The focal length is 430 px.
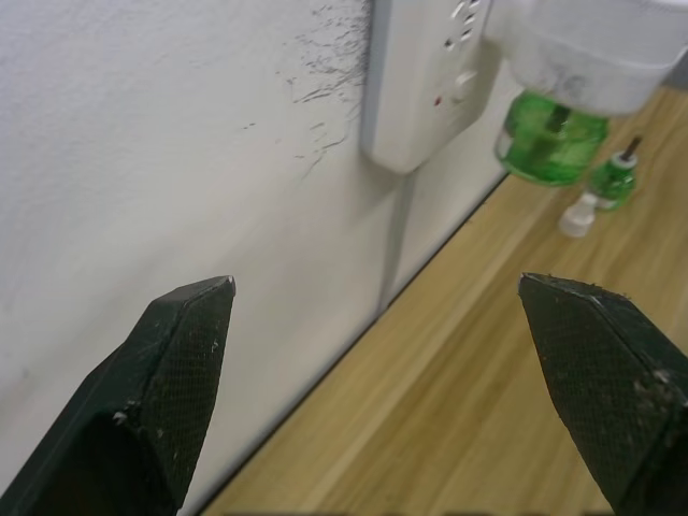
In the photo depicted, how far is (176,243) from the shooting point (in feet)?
0.51

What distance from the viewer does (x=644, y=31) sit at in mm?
145

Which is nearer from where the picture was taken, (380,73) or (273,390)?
(380,73)

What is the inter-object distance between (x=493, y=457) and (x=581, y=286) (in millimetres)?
241

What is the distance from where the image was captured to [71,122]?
10.7cm

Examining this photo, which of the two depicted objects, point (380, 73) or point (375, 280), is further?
point (375, 280)

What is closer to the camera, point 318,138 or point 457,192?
point 318,138

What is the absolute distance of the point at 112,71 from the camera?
4.27 inches

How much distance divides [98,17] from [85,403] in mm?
90

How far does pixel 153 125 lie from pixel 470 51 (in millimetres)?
136

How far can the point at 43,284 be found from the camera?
0.12 metres

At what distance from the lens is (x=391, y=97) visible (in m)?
0.18

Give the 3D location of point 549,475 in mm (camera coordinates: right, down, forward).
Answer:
(134, 142, 273)

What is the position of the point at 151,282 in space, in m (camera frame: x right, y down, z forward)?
(-0.070, 0.009, 0.154)

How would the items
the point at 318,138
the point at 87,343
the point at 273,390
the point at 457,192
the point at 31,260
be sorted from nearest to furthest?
the point at 31,260, the point at 87,343, the point at 318,138, the point at 273,390, the point at 457,192

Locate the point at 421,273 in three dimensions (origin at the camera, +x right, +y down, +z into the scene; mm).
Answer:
(71, 15, 385)

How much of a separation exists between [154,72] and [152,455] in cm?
10.1

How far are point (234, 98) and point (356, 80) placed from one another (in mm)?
68

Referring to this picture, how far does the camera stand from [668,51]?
5.89 inches

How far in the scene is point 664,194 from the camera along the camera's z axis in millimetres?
443

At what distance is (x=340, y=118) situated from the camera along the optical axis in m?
0.20

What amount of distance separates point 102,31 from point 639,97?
7.31 inches

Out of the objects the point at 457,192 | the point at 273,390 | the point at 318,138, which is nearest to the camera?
the point at 318,138
